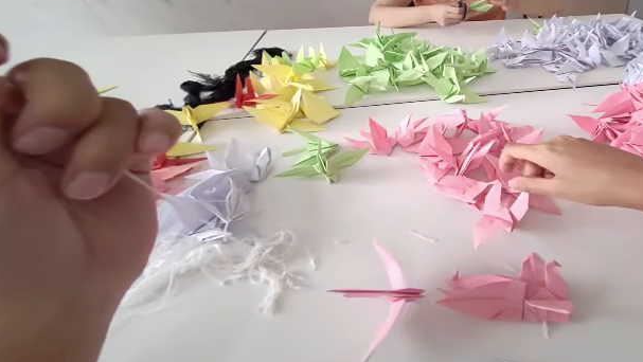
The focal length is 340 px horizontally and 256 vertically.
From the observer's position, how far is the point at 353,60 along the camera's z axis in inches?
27.20

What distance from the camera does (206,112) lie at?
0.65 meters

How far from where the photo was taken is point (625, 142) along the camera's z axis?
1.001 feet

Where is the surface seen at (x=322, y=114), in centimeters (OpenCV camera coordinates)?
(-0.2, -14.5, 59.2)

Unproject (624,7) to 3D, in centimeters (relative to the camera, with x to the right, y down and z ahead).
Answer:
(175.0, -137.7, 135.2)

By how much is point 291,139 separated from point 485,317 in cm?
42.1

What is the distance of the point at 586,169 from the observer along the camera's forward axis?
0.20m

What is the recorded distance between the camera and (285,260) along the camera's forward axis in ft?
1.34

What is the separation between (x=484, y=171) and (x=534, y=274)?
17.0 centimetres

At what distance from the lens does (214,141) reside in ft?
2.03

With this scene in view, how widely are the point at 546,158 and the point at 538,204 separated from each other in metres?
0.15

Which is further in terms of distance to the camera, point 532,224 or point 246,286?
point 246,286

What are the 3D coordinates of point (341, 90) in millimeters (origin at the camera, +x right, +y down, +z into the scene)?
(31, -235, 674)

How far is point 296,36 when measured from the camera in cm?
98.3

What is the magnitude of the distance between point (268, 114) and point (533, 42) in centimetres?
60.3

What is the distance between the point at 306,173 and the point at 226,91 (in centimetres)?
34.2

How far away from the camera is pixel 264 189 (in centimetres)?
50.9

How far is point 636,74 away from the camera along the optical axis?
1.559ft

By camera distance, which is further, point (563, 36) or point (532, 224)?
point (563, 36)

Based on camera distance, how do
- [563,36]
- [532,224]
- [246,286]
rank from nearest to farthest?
1. [532,224]
2. [246,286]
3. [563,36]

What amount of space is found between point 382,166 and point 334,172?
0.06 m

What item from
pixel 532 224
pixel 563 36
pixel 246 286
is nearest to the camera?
pixel 532 224
